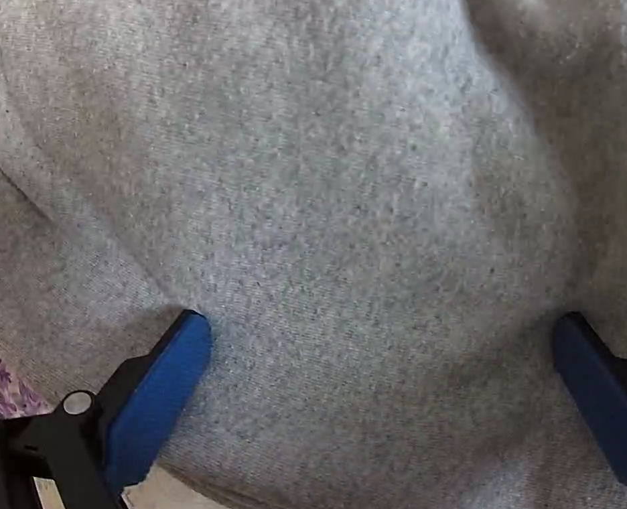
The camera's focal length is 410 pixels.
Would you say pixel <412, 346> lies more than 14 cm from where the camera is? nope
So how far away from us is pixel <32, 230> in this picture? 11.7 cm
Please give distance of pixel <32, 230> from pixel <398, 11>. 13.2 cm
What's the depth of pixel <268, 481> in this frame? 10.5 cm
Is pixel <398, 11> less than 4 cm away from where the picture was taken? nope
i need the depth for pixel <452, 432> 9.8 cm
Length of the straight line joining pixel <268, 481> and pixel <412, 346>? 5.7 cm
